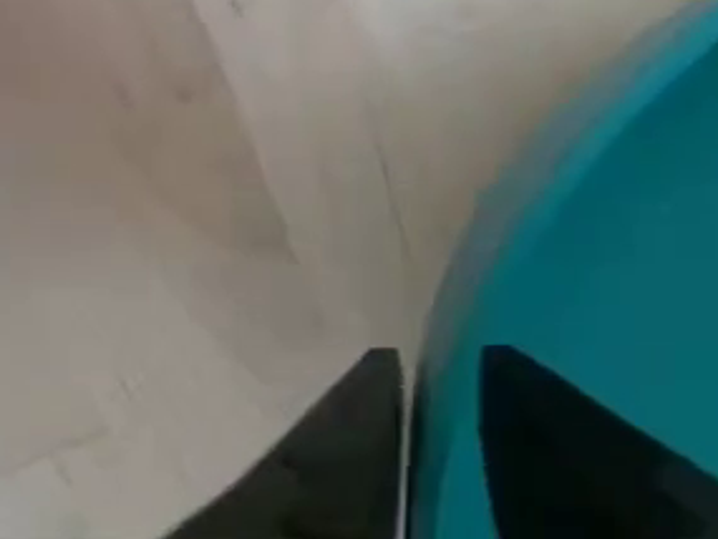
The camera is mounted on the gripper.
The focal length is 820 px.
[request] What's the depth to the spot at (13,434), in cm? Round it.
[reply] 15cm or so.
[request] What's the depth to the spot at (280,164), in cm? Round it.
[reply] 15cm or so.
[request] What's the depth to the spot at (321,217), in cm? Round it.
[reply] 15cm or so.
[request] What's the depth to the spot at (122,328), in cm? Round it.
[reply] 15cm or so.
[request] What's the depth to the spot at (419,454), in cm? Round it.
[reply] 9cm or so.
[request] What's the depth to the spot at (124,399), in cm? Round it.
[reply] 16cm or so.
